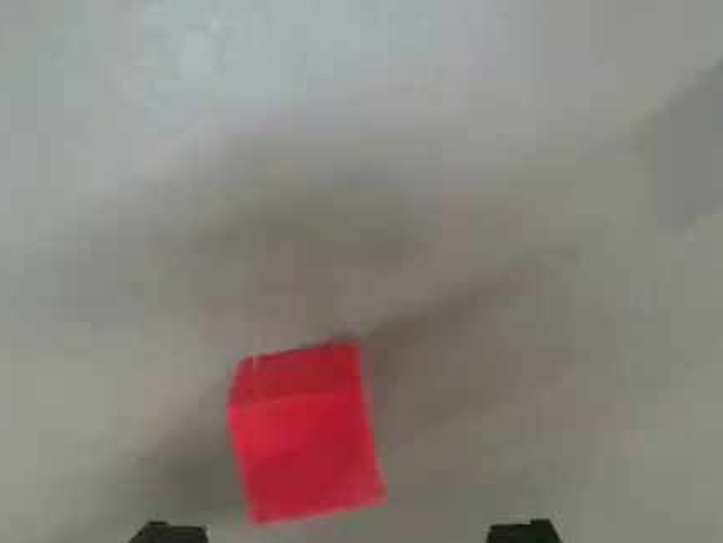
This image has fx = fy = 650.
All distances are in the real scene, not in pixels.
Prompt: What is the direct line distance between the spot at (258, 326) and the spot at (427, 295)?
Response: 5.0 centimetres

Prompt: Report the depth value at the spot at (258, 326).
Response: 19.2 centimetres

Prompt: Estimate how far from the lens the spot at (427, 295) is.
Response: 19.3 centimetres

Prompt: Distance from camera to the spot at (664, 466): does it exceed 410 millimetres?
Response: No

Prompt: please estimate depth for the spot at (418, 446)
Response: 20.3 centimetres

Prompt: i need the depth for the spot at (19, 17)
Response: 17.3 centimetres

